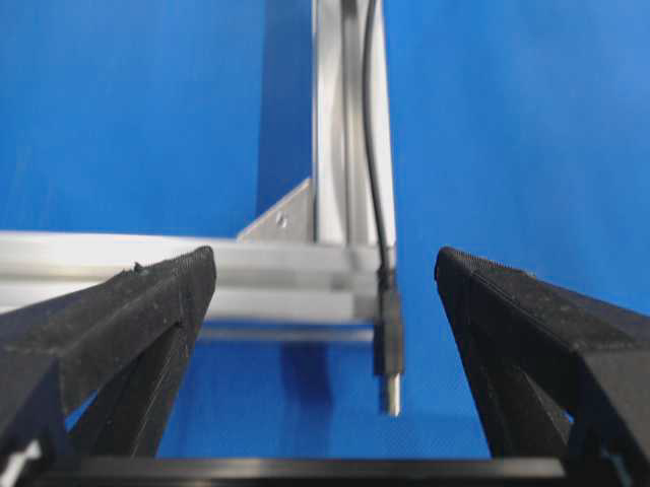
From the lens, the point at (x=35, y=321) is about 3.6 inches away.
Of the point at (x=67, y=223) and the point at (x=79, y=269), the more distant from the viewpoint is the point at (x=67, y=223).
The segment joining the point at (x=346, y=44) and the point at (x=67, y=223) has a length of 5.5 inches.
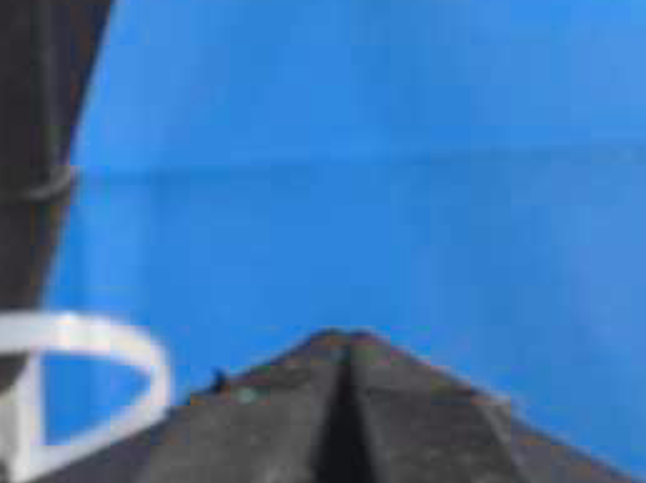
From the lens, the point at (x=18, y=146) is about 7.0 inches away.
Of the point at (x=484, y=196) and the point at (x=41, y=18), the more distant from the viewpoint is the point at (x=484, y=196).
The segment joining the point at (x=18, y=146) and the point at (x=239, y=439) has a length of 3.1 inches.
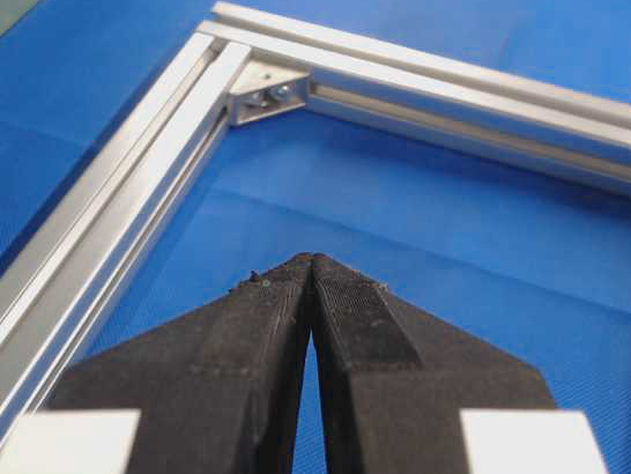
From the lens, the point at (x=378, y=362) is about 3.3 inches away.
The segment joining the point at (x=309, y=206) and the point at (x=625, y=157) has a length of 5.3 inches.
